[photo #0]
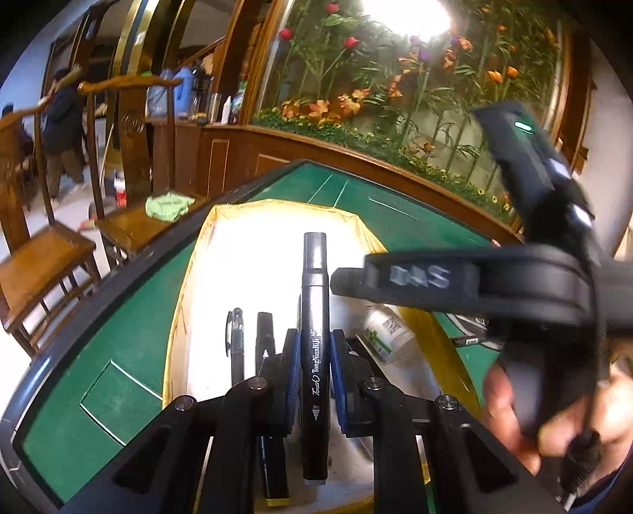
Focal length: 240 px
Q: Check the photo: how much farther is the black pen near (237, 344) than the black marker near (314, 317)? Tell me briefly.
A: 4.4 cm, approximately.
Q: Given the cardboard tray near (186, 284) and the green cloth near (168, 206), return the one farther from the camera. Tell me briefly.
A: The green cloth, by depth.
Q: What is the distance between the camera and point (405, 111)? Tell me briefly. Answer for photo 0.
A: Somewhere near 103.3 cm.
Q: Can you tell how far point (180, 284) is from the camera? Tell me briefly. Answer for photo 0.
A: The camera is 20.0 cm from point (180, 284).
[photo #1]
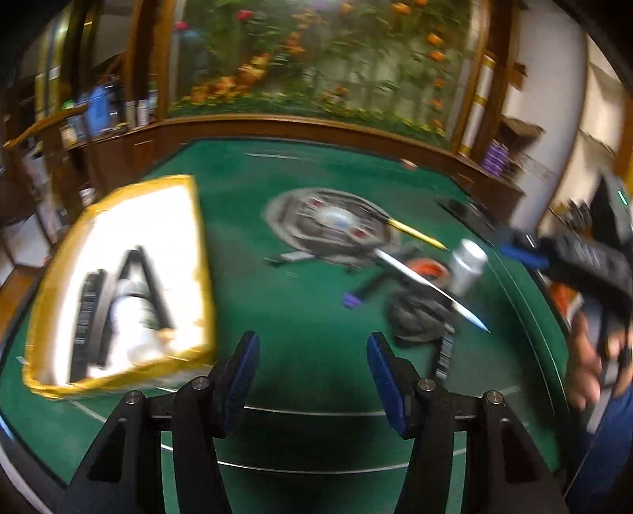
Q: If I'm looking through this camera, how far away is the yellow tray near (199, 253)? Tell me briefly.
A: About 18.1 cm from the camera.
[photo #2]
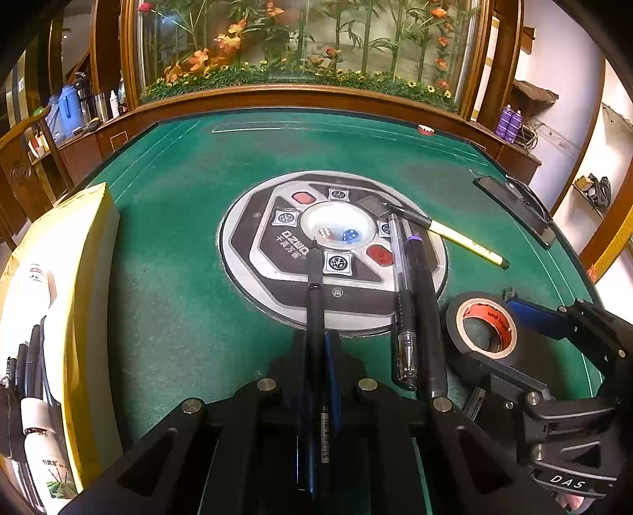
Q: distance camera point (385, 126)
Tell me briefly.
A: The depth is 43.4 cm.
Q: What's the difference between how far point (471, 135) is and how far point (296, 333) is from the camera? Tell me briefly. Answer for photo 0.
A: Point (471, 135) is 89.6 cm farther back.
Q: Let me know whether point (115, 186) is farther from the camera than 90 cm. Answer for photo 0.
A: Yes.
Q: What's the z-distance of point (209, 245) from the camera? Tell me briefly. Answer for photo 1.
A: Close to 26.4 cm.
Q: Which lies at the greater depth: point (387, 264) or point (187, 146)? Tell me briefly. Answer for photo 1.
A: I think point (187, 146).
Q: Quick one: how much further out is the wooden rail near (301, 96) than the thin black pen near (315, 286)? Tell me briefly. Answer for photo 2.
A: The wooden rail near (301, 96) is farther by 74.6 cm.
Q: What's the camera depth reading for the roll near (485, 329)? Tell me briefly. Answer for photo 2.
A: It's roughly 14.3 cm from the lens.
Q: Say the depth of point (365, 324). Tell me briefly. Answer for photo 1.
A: It's 21.3 cm away.
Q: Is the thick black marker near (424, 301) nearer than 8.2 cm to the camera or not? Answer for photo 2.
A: No.
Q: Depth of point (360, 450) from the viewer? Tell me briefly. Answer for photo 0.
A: Approximately 12.3 cm.
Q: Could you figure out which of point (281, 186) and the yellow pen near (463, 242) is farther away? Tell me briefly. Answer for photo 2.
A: Farther: point (281, 186)
